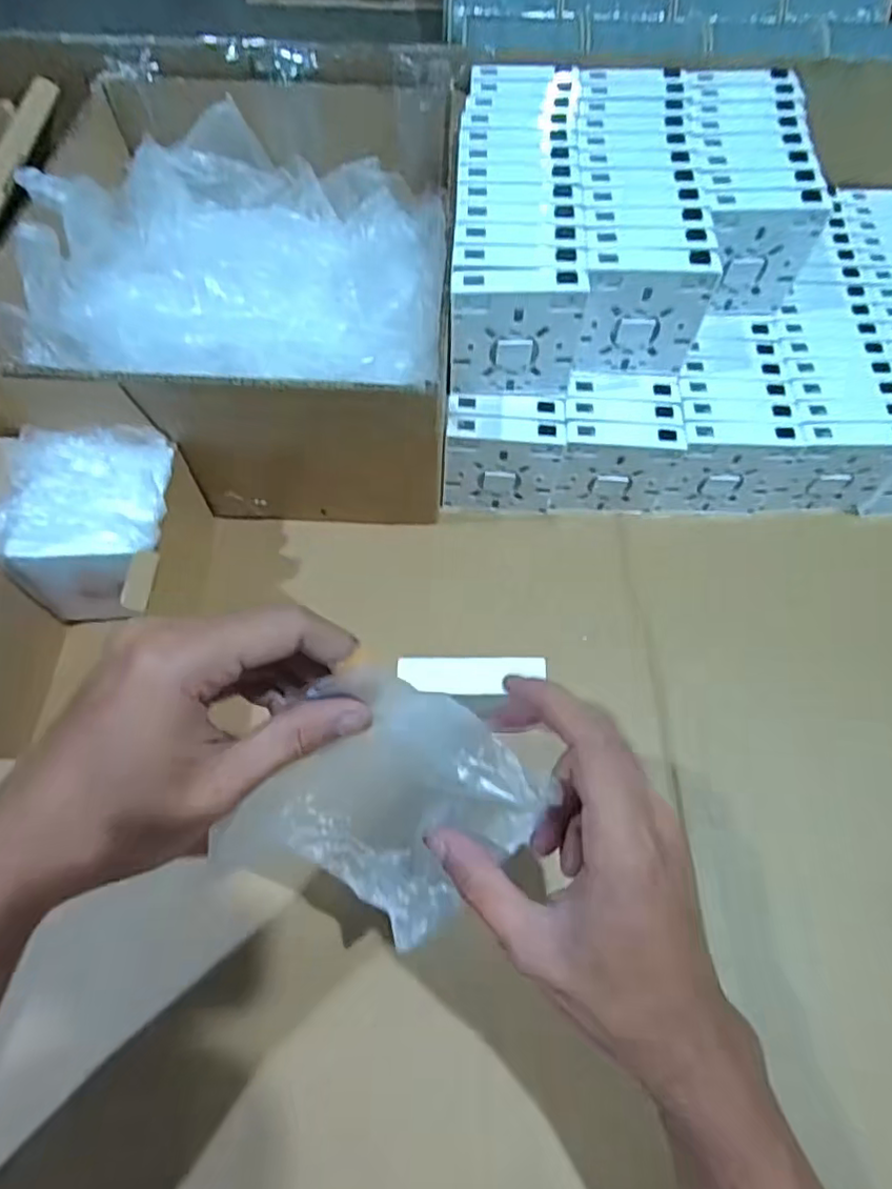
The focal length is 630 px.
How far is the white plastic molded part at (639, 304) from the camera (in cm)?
44.2
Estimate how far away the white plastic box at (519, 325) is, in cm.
43.0
